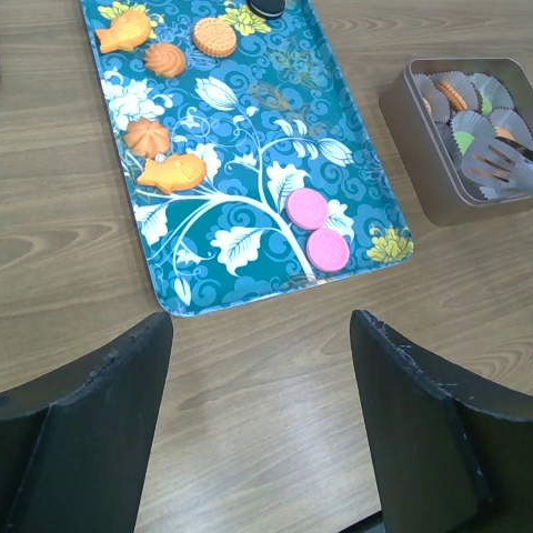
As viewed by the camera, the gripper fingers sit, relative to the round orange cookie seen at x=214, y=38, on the right.
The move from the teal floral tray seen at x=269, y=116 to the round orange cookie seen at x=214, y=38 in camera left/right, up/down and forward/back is 6 cm left, 8 cm up and 0 cm back.
